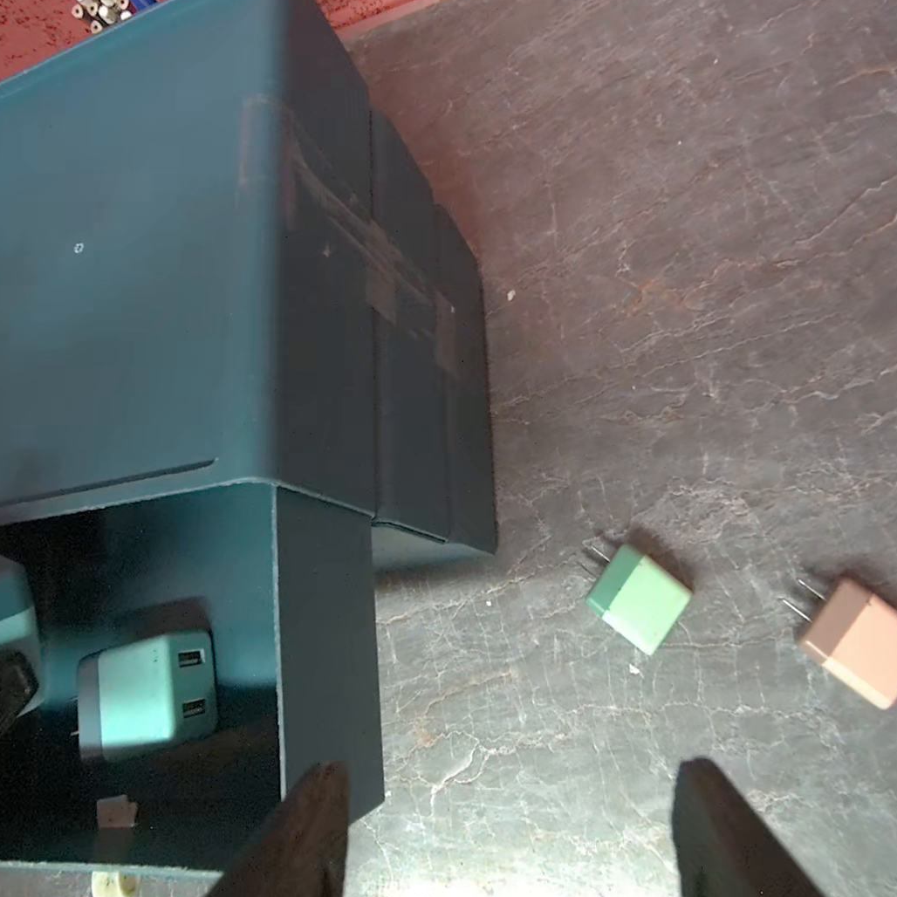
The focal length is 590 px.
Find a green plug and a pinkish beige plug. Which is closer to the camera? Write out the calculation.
Green plug: pixel (637, 595), depth: about 32.2 cm
Pinkish beige plug: pixel (858, 639), depth: about 28.5 cm
Comparison: 28.5 < 32.2
Answer: pinkish beige plug
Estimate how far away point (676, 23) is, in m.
0.428
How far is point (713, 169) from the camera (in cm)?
39.3
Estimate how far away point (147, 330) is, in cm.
20.7
